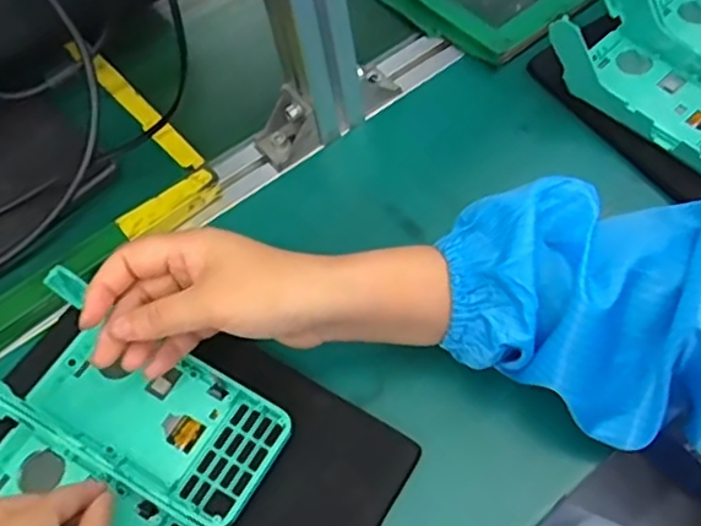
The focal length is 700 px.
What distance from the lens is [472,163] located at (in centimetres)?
52.0

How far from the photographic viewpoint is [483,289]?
1.219 ft

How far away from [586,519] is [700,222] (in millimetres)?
271

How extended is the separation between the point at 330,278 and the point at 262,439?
11.3cm

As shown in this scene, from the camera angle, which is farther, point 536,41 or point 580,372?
point 536,41

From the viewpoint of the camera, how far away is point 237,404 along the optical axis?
425 mm

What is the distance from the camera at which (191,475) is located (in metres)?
0.409

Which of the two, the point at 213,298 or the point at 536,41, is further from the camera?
the point at 536,41

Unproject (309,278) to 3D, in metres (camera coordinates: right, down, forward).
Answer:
(-0.021, 0.008, 0.370)

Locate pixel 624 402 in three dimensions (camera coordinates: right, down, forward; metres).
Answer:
(0.153, 0.078, 0.377)

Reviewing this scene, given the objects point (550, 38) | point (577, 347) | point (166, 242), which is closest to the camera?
point (577, 347)

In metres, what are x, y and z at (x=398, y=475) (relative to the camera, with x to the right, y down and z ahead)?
(0.028, 0.122, 0.398)

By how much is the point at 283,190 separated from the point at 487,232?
199 mm

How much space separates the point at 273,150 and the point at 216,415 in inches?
8.14

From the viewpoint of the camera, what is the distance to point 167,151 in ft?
1.733

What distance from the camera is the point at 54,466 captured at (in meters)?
0.423

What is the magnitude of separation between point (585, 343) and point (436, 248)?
96mm

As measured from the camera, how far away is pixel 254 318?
0.367 m

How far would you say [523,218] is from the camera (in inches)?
14.19

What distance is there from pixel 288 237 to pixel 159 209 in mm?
91

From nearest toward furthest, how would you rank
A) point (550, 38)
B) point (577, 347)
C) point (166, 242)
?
point (577, 347) → point (166, 242) → point (550, 38)

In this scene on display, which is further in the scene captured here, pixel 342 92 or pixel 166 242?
pixel 342 92

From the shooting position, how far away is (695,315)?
322 millimetres
